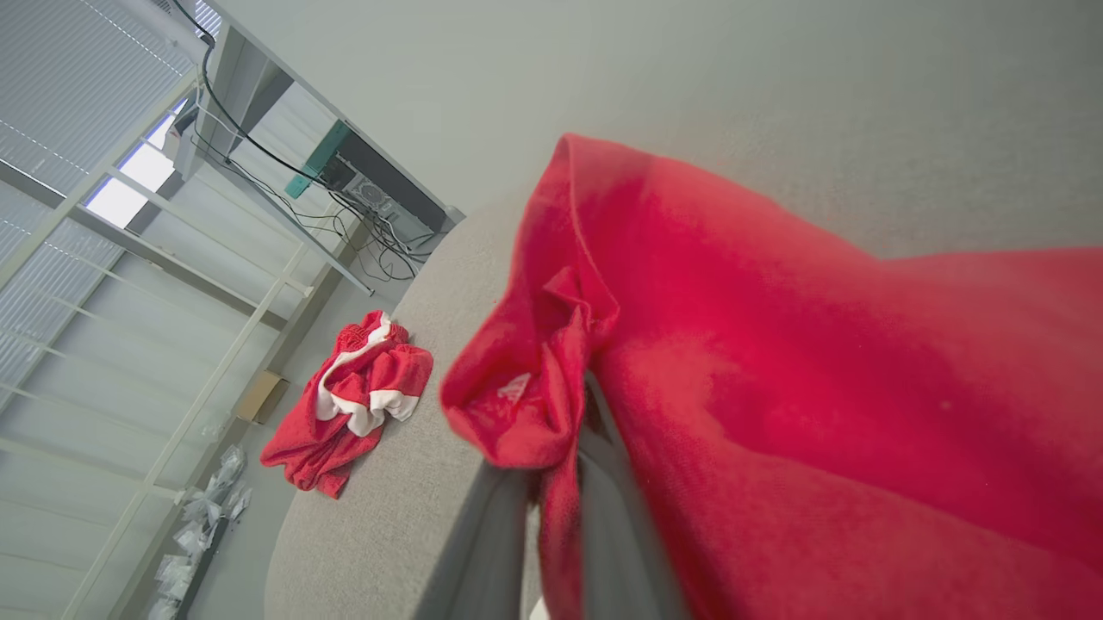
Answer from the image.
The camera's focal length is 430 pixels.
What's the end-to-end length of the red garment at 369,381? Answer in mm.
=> 148
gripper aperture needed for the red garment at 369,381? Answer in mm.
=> 59
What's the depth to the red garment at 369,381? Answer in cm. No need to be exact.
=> 31
